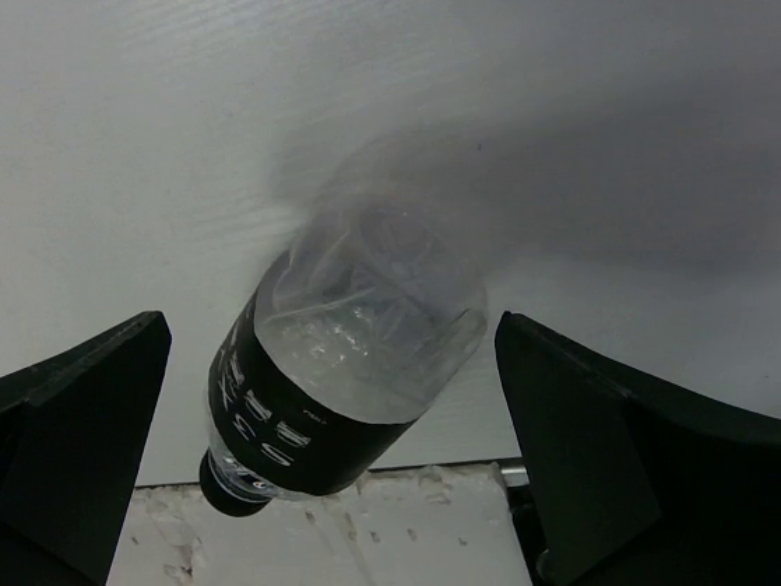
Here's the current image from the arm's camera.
The distance from the gripper fingertips to the black-labelled bottle at [349, 362] is what, in millimetres?
11
Determine whether the rough white strip at [349, 537] is within 200 millimetres of the end-effector fingertips.
yep
